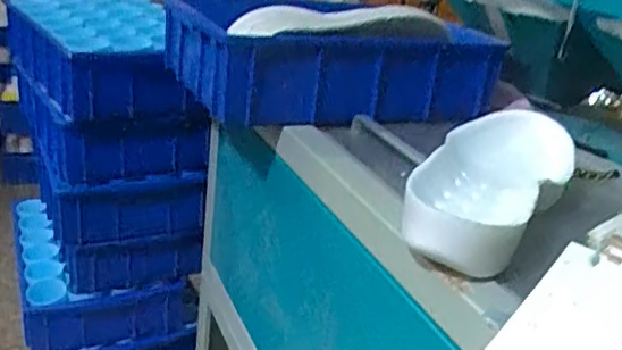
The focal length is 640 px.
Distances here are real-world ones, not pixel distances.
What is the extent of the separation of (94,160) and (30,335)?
1.182ft

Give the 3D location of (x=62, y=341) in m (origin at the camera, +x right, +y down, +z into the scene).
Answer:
(-0.428, 0.287, 1.103)

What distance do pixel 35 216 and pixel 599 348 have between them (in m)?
1.091

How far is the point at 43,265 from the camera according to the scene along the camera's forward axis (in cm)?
112.2

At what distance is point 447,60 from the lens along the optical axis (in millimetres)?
806

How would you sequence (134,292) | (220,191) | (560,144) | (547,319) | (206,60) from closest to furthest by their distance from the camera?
(547,319)
(560,144)
(206,60)
(220,191)
(134,292)

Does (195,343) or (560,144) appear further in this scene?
(195,343)

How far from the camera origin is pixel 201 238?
1.094 m

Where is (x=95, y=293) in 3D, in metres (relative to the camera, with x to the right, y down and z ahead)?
(-0.357, 0.197, 1.060)

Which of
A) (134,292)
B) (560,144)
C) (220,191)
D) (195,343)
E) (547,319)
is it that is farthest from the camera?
(195,343)

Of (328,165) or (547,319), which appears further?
(328,165)

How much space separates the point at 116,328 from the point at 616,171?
0.820 metres

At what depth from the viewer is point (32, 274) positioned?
1.082m

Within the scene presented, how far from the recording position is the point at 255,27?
2.995 feet

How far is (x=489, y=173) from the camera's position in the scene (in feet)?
1.891

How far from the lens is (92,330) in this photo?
1.095m

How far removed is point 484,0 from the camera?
890 millimetres

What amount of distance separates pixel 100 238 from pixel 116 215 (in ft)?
0.198

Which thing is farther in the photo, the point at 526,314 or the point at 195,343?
the point at 195,343

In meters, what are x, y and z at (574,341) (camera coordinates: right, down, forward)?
(0.154, 0.097, 0.372)

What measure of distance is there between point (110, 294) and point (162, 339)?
0.478ft

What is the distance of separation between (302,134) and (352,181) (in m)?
0.096

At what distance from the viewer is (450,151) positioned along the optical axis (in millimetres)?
576
